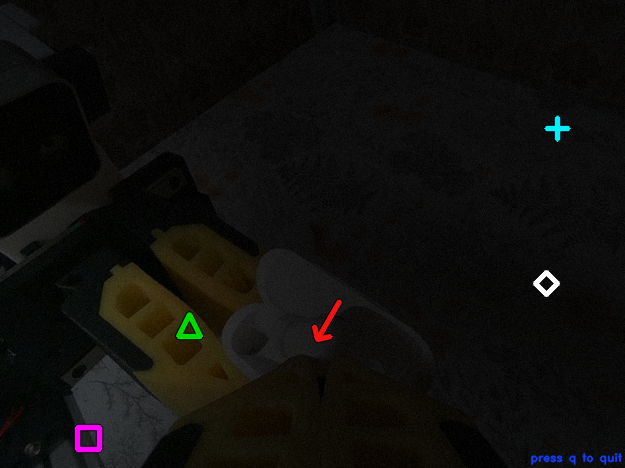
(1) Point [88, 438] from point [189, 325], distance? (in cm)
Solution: Approximately 37.2 cm.
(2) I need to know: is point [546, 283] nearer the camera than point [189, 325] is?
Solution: No.
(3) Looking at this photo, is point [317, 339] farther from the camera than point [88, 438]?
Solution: No.
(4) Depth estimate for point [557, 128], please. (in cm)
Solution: Approximately 49.3 cm.
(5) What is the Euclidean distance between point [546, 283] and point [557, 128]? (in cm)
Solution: Approximately 23.4 cm.
